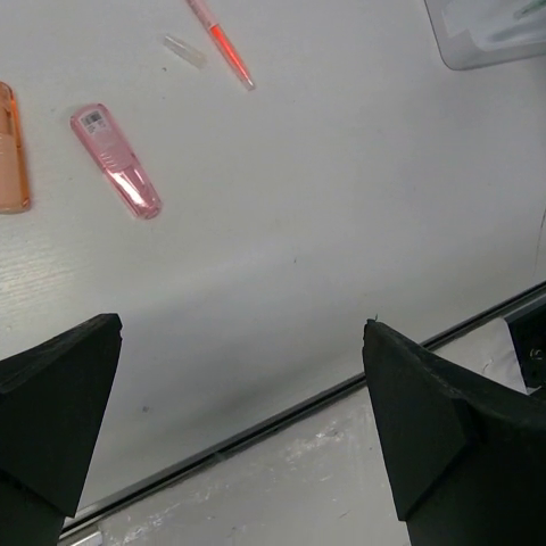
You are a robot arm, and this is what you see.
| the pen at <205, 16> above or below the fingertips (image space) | above |
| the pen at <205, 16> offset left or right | left 3.7 cm |
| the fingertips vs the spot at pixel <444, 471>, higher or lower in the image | higher |
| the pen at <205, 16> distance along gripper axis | 29.7 cm |
